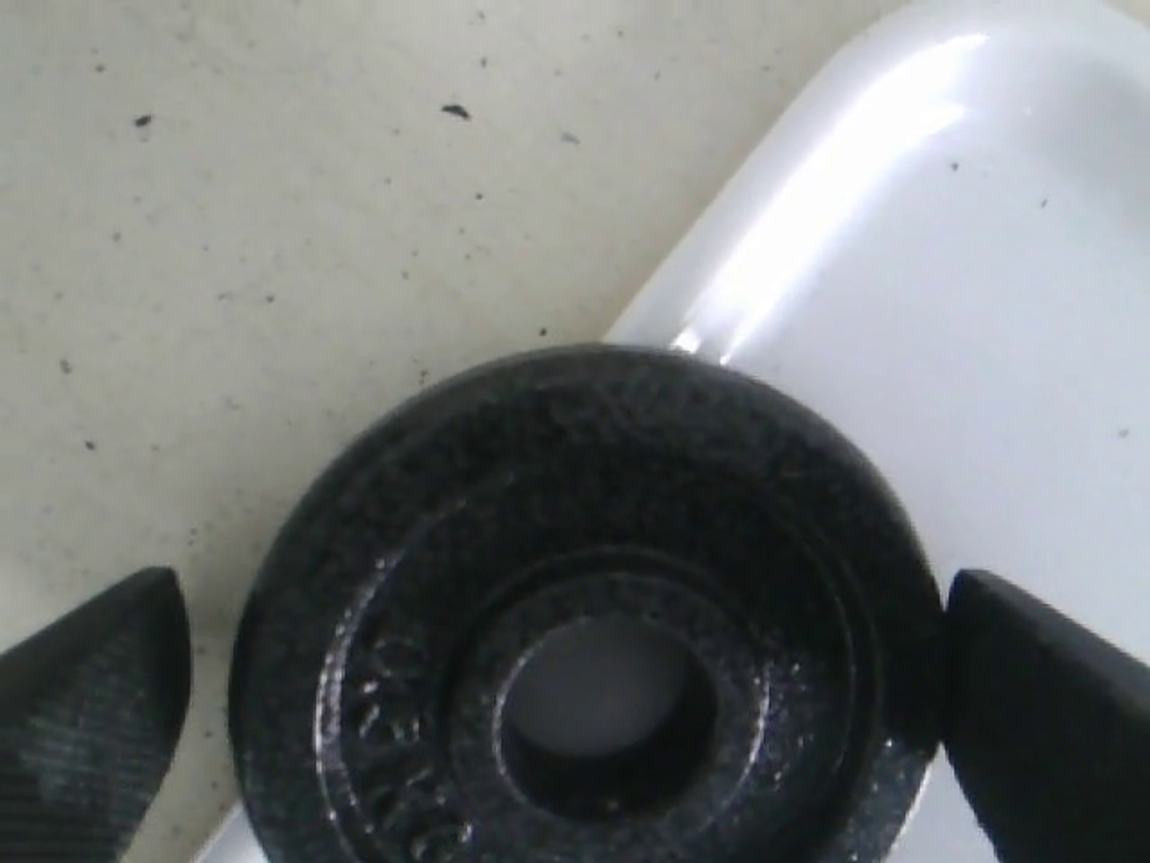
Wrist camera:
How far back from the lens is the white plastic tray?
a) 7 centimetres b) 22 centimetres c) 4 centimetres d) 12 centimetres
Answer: d
